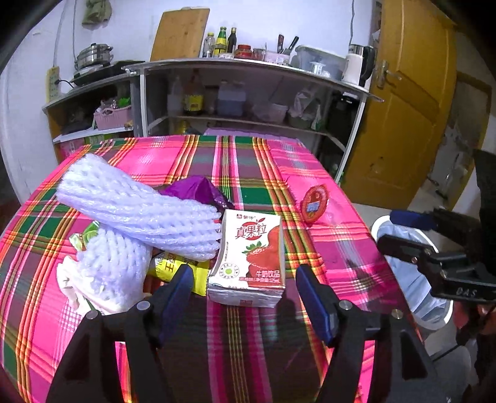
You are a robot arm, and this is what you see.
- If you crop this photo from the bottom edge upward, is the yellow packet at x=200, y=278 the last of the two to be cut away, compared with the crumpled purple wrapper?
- No
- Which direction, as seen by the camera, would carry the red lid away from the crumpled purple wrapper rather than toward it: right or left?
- Right
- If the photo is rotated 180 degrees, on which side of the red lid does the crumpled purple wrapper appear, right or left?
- Right
